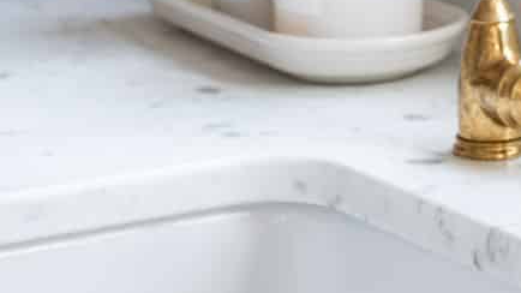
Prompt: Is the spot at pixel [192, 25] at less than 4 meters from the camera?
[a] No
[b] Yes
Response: b

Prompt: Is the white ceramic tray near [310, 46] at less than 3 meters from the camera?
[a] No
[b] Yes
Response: b

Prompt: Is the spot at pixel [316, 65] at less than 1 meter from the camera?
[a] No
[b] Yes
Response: a

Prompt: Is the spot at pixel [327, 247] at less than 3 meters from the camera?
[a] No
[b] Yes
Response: b

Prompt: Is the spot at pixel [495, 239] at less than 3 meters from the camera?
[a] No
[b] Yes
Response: b

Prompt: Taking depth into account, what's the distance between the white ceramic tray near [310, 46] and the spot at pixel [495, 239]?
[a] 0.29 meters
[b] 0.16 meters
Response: a

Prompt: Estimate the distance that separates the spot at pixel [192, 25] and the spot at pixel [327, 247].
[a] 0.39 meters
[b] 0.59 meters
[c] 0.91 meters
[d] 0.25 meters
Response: d

